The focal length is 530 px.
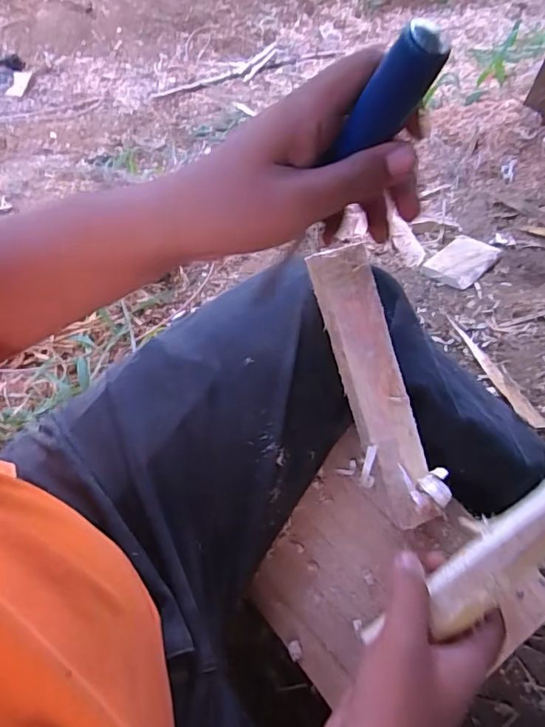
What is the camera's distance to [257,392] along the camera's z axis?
1.438 ft

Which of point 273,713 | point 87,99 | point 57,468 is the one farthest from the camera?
point 87,99

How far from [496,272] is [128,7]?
5.396 feet

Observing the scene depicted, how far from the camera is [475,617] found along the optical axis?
33.0 cm

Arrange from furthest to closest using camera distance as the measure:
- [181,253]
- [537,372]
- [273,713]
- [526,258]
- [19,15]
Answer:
[19,15], [526,258], [537,372], [273,713], [181,253]

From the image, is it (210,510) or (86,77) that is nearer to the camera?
(210,510)

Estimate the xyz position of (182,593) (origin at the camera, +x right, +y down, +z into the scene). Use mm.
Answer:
(-63, 159, 366)

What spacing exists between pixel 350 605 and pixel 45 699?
0.953ft

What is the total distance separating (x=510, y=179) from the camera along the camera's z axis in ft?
4.203

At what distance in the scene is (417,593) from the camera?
318 mm

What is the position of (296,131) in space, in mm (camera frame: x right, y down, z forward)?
(12, -113, 258)

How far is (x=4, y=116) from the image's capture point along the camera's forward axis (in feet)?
4.975

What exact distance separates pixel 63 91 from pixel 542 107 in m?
1.375

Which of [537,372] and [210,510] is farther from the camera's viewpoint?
[537,372]

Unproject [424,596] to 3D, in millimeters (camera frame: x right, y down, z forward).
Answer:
(91, 140, 319)

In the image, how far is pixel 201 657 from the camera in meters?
0.351

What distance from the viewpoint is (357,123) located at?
0.258m

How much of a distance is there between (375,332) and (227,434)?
0.144 metres

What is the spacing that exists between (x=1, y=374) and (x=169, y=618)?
48.7 cm

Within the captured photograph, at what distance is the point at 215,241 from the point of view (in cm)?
27.6

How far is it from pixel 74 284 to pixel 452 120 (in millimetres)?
1382

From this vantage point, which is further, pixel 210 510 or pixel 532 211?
pixel 532 211

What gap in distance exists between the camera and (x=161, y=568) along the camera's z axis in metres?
0.372
